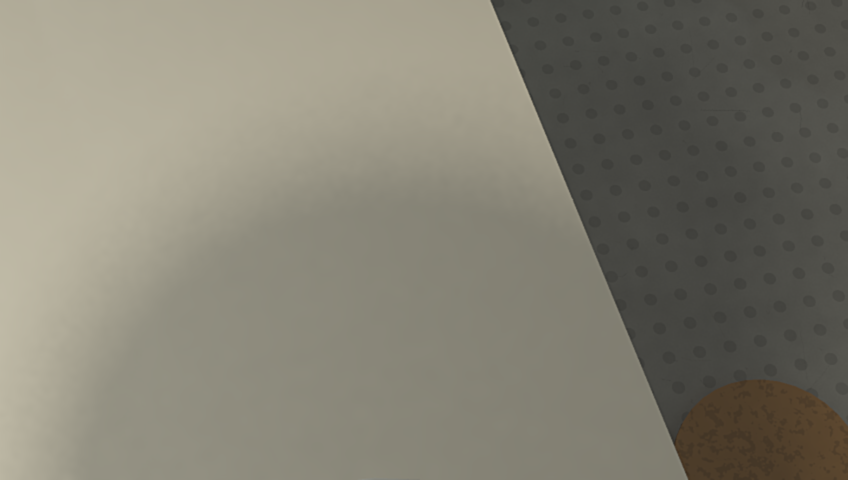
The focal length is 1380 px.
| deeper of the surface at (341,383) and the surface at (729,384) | surface at (729,384) |
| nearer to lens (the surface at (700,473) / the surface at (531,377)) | surface at (531,377) |
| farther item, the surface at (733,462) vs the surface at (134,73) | surface at (733,462) |
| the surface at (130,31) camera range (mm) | 273 |
